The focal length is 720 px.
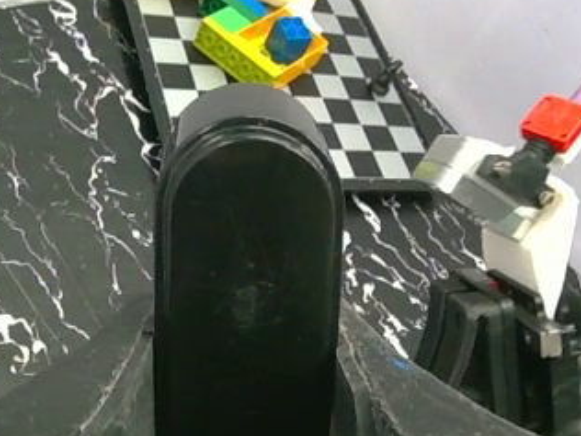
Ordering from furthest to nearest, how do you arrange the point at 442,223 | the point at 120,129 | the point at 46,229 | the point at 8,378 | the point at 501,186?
the point at 442,223 → the point at 120,129 → the point at 46,229 → the point at 8,378 → the point at 501,186

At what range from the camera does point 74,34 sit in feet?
2.32

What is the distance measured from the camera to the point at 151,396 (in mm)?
111

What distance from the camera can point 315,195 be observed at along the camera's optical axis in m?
0.10

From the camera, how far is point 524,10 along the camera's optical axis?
81.6 cm

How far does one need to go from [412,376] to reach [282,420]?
0.03m

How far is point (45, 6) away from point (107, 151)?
190 mm

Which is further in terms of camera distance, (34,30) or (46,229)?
(34,30)

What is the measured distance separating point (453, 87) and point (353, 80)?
0.525 ft

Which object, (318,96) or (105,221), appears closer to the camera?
(105,221)

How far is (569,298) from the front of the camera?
0.27 metres

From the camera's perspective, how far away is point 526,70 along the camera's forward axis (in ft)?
2.72

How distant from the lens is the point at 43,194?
0.59m

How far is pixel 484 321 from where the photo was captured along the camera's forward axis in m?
0.26

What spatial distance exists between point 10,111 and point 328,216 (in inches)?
22.98

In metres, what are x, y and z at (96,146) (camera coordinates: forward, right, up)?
(0.639, -0.174, 0.064)

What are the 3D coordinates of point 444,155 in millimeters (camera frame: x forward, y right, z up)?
(284, 60, 24)

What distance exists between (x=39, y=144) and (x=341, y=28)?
40.9 centimetres

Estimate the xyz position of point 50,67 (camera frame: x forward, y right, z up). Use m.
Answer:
(0.671, -0.228, 0.143)

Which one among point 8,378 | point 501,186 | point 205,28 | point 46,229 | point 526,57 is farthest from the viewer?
point 526,57

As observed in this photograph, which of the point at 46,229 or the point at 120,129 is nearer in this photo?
the point at 46,229

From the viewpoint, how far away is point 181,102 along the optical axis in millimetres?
686
